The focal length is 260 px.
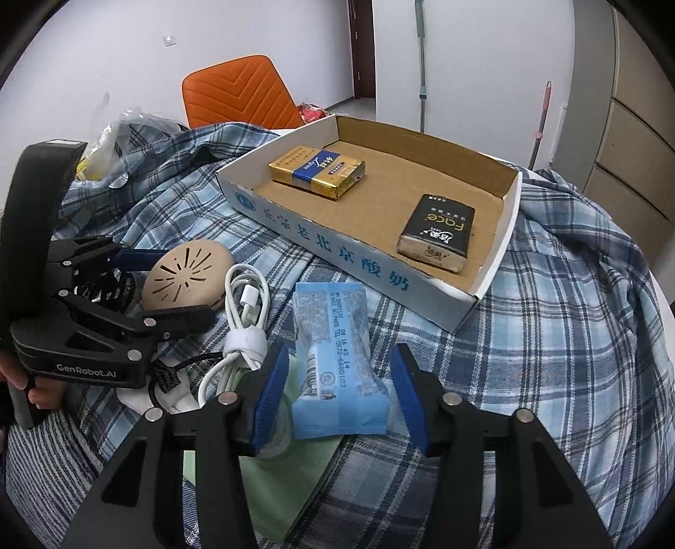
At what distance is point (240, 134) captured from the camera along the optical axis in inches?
11.00

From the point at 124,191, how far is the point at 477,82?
1.329m

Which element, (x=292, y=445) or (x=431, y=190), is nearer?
(x=292, y=445)

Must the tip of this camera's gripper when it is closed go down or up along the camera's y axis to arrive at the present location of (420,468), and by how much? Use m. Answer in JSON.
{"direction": "down", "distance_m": 0.056}

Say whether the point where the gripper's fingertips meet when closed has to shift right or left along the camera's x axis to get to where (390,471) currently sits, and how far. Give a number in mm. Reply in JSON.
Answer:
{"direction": "right", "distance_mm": 25}

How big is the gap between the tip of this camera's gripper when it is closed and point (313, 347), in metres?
0.019

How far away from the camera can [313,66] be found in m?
2.273

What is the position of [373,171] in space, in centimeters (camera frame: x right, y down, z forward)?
(4.0, -12.0, 26.3)

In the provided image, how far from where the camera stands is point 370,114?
2728 mm

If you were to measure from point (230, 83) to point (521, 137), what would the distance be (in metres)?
1.265

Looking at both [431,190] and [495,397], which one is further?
[431,190]

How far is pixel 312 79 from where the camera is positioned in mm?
2387

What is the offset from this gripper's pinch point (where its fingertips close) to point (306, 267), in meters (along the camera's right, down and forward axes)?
(-0.023, -0.047, 0.056)

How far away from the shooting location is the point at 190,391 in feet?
0.413

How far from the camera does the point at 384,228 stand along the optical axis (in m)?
0.206

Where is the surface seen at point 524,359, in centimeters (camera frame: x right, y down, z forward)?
(12.0, 4.9, 12.8)

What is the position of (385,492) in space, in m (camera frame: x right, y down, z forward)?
(0.024, 0.102, 0.094)

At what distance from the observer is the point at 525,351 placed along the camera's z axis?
13.1 centimetres

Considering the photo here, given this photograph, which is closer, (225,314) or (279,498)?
(279,498)

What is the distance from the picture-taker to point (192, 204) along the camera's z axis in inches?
10.00

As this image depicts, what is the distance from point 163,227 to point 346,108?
3.546 m

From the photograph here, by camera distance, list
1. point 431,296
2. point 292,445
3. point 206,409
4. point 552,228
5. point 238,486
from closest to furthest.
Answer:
point 238,486 → point 206,409 → point 292,445 → point 431,296 → point 552,228

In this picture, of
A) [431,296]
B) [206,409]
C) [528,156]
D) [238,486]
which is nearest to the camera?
[238,486]

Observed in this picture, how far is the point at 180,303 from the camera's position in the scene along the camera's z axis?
6.04 inches

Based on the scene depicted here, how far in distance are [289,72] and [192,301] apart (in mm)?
2899

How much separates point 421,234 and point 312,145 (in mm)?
202
